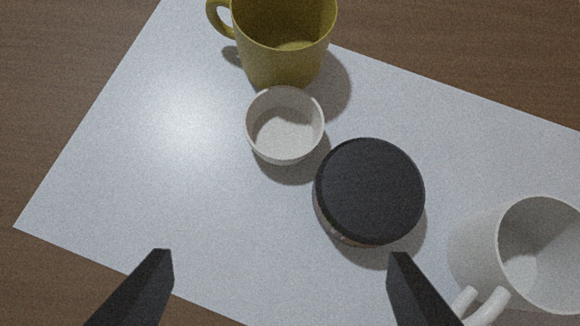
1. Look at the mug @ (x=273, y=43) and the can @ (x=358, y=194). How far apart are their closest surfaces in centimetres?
6.9 cm
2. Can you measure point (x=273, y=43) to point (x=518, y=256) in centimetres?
28.3 cm
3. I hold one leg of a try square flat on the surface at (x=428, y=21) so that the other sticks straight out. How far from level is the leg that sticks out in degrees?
90 degrees
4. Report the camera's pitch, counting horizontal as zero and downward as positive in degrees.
71 degrees
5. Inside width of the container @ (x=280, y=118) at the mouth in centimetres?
6.2 cm
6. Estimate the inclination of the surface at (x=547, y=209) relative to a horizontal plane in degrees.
90 degrees
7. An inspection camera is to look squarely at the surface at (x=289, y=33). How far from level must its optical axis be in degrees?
90 degrees
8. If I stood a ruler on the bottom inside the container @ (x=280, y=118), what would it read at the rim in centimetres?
2.5 cm
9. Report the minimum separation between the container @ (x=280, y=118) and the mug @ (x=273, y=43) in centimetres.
0.6 cm
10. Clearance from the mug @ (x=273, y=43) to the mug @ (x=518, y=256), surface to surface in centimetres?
17.4 cm
